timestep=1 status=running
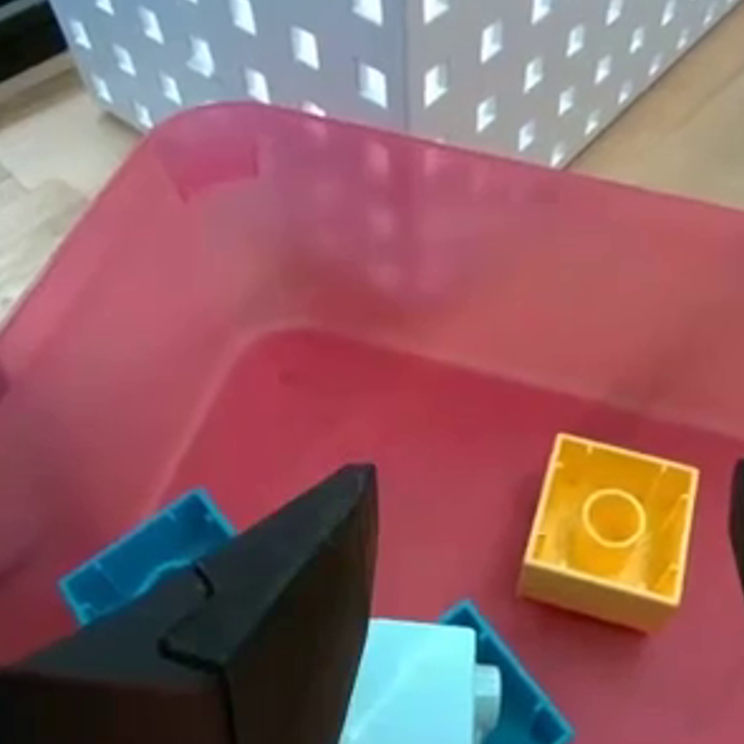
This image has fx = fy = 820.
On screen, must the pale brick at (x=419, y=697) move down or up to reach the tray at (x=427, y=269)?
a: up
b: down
a
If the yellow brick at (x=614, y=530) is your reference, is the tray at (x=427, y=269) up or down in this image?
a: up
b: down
a
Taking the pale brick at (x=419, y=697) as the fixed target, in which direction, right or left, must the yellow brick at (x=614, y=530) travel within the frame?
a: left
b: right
a
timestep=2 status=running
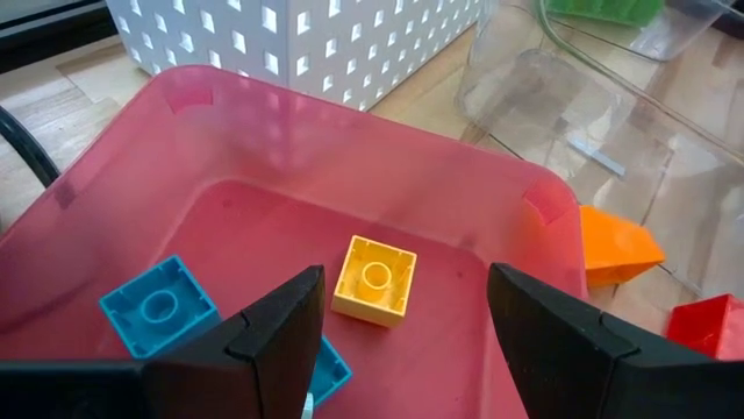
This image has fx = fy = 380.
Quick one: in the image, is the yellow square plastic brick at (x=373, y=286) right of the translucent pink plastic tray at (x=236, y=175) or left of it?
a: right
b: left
a
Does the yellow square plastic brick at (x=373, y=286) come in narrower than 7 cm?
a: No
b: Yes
b
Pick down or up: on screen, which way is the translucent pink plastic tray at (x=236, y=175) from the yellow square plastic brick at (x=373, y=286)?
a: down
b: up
b
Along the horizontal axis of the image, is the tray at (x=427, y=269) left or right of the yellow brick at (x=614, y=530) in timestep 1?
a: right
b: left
b
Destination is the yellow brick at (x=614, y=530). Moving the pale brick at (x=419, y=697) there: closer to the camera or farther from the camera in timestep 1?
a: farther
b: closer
a
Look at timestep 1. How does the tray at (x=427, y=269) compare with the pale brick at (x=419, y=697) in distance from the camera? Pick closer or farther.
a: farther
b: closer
a
